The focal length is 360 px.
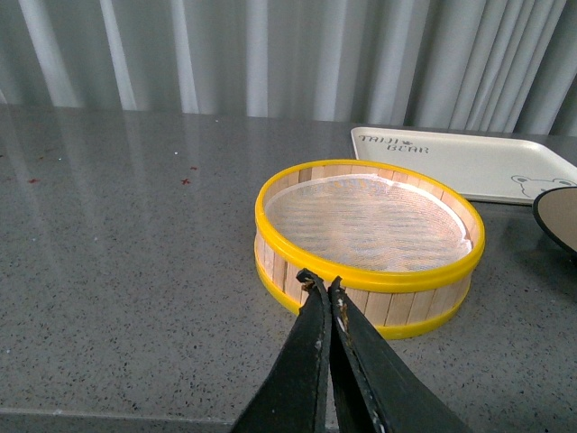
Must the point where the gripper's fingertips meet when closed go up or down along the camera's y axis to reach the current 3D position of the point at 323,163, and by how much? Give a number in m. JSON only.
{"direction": "up", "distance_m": 0.092}

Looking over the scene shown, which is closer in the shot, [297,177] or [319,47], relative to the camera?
[297,177]

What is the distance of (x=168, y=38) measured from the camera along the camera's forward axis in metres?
0.72

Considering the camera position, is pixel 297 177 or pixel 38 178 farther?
pixel 38 178

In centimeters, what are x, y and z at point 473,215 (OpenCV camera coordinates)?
(17.8, -0.7, 34.3)

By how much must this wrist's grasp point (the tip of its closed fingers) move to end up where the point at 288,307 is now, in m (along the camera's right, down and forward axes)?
(-0.009, 0.052, 0.210)

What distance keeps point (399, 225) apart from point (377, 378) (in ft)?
1.11

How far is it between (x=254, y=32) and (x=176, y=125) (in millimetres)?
240

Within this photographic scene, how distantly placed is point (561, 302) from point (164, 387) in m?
0.36

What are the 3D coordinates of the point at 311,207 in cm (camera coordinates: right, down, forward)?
(2.6, -1.6, 40.4)

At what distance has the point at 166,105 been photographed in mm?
795

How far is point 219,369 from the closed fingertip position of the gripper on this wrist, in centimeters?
19.0

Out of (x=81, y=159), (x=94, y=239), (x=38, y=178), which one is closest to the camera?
(x=94, y=239)

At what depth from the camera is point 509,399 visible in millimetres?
253

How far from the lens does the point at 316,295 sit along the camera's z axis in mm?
91

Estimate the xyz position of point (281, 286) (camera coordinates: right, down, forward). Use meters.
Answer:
(-0.005, 0.055, 0.309)

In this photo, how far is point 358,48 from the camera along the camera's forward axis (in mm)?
718

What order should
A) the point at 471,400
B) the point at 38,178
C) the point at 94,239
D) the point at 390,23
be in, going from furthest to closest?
the point at 390,23 → the point at 38,178 → the point at 94,239 → the point at 471,400

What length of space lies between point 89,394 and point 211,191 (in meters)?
0.30

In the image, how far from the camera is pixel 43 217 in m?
0.42

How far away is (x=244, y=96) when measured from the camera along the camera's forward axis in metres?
0.78

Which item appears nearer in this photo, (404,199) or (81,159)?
(404,199)

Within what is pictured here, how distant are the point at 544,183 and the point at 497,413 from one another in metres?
0.47

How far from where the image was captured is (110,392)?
0.788 feet

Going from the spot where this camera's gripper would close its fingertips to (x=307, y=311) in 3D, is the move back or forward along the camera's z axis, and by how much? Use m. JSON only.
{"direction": "back", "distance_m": 0.017}

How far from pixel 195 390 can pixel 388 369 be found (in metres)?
0.21

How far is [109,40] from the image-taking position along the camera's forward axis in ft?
2.29
